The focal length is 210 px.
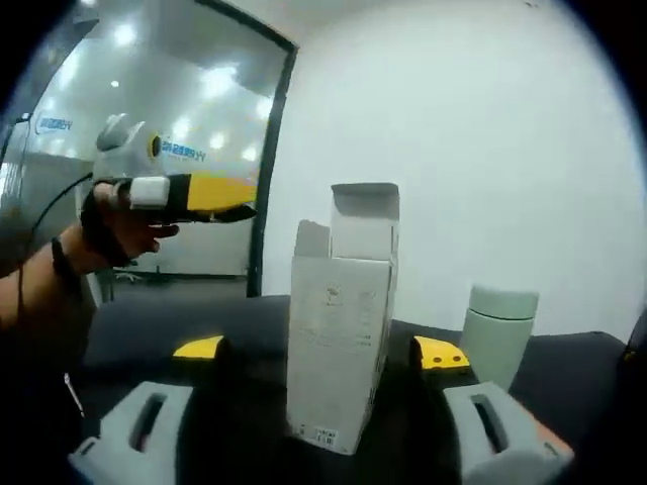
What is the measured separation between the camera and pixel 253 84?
87.6cm

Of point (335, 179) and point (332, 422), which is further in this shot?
point (335, 179)

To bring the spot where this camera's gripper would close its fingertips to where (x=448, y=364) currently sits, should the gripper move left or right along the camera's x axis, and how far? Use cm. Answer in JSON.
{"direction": "right", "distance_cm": 4.5}

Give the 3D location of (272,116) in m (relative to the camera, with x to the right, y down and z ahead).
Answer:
(-0.268, -0.676, 0.995)

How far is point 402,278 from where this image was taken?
0.573 meters

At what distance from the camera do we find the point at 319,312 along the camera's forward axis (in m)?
0.133

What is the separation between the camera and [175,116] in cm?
60.9

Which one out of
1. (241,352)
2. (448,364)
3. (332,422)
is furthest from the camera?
(241,352)

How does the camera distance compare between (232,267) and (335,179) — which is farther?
(232,267)

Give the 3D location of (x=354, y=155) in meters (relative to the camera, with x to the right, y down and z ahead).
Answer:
(0.116, -0.308, 0.712)

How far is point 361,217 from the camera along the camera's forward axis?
189 mm

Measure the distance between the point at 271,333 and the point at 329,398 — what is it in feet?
1.002

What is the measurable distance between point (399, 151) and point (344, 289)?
61.8cm

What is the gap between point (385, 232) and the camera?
0.180 metres

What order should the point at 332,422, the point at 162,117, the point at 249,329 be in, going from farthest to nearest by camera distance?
the point at 162,117 > the point at 249,329 > the point at 332,422

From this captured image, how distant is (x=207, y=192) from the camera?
13.0 centimetres

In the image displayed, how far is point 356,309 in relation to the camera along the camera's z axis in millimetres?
124

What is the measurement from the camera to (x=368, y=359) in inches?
4.68

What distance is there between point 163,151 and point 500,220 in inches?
44.55

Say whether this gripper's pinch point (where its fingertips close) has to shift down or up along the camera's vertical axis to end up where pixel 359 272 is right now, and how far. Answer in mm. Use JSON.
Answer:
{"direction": "up", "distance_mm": 37}

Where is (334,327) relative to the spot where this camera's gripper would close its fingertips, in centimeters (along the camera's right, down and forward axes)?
(-0.3, 0.0, 0.1)

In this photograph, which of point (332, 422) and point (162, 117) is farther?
point (162, 117)

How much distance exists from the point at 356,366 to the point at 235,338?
0.311 m

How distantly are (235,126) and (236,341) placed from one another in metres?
0.917

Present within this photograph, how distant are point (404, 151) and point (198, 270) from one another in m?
0.896

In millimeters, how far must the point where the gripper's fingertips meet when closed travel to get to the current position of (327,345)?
16

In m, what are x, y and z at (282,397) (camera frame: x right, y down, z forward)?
(-0.047, 0.186, 0.201)
